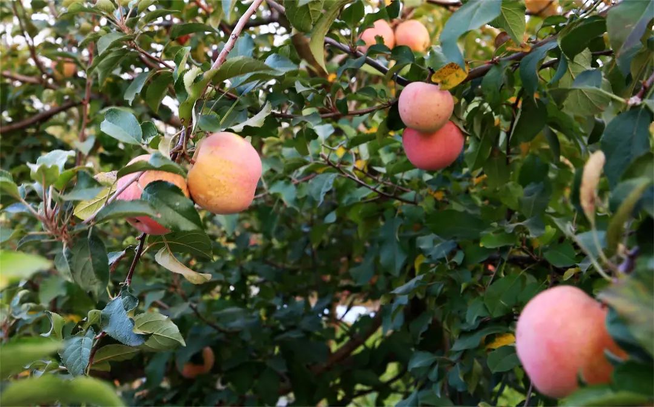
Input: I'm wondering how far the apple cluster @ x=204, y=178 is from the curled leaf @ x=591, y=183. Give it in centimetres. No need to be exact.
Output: 33 cm
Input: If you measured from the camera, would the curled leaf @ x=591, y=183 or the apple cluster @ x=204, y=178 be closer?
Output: That would be the curled leaf.
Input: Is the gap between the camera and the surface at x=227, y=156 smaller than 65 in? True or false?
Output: True
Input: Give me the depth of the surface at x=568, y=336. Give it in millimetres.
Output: Somewhere near 618 mm.
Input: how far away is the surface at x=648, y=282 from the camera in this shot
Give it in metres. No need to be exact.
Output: Around 0.58 m.
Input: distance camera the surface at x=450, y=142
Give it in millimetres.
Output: Somewhere near 1084 mm.
